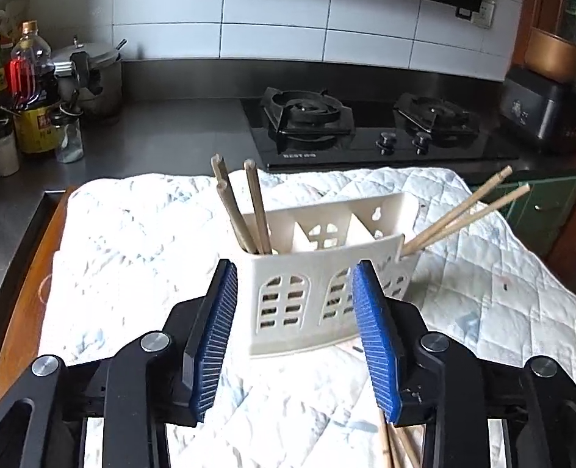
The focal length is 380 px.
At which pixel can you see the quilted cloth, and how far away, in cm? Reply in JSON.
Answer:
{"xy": [145, 244], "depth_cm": 49.0}

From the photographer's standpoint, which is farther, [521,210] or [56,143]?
[521,210]

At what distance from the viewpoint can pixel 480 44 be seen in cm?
116.7

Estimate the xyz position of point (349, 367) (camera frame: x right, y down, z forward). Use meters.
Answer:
(0.062, 0.140, 0.369)

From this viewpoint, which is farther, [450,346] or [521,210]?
[521,210]

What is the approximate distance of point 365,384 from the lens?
35.5 centimetres

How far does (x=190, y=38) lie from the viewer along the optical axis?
95.5 cm

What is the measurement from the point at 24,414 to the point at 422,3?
1.355 metres

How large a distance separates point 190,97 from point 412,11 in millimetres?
785

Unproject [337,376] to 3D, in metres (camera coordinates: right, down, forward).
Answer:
(0.048, 0.146, 0.360)

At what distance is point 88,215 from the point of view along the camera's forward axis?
0.520 meters

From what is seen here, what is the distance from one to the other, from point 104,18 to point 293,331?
99.8 centimetres

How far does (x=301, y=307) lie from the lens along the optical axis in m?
0.339

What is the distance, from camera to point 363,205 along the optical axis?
1.232 ft

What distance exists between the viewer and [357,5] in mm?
999

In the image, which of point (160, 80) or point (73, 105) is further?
point (160, 80)

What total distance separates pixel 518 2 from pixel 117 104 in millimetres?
1501

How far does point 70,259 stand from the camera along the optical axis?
433 mm
